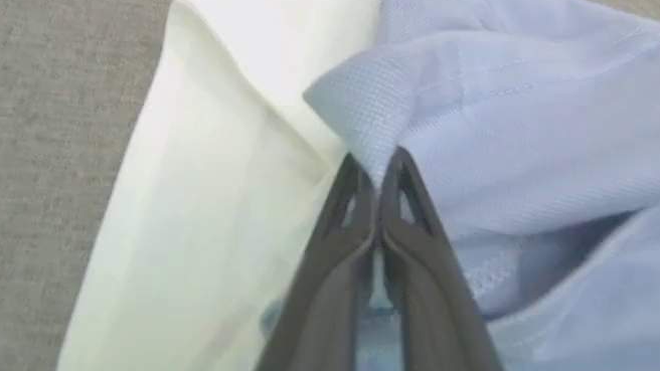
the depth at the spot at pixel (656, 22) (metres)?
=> 0.202 m
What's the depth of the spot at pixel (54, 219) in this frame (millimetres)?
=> 144 mm
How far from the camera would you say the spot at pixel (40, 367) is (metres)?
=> 0.133 m
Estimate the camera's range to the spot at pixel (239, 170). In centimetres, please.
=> 15.4 cm
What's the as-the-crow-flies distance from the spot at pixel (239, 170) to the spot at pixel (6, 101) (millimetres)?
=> 75 mm
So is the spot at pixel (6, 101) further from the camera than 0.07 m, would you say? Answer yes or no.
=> yes
